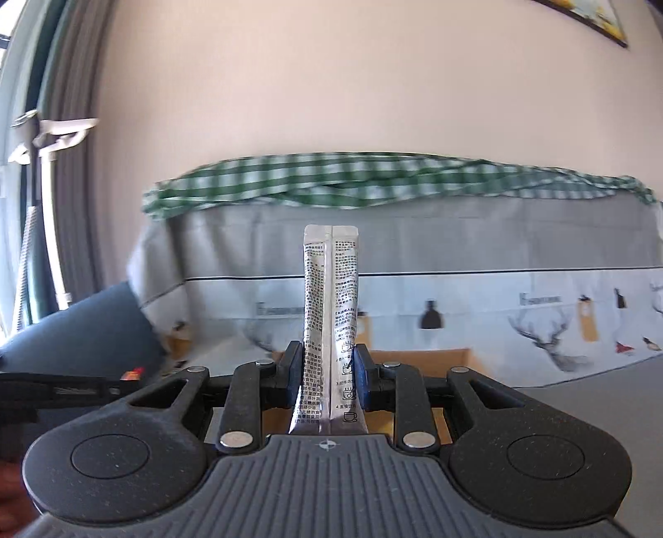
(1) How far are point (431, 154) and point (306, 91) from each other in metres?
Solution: 0.389 m
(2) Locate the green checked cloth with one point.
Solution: (373, 178)
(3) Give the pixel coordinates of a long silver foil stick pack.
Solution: (330, 331)
